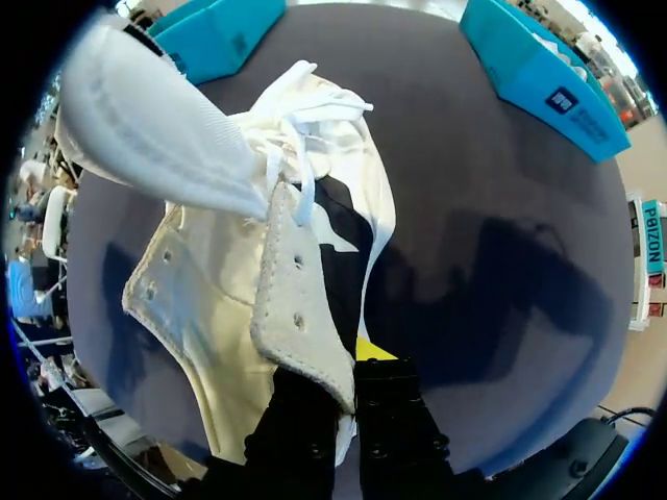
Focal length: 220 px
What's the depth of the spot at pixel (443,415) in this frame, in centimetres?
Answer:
18.2 centimetres.
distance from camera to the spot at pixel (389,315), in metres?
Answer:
0.194 metres.
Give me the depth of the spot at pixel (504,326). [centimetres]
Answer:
19.1 centimetres.
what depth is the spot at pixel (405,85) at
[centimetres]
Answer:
21.4 centimetres.
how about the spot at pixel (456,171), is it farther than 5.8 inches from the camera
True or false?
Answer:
True.
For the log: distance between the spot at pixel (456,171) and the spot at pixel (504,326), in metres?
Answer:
0.181 metres.
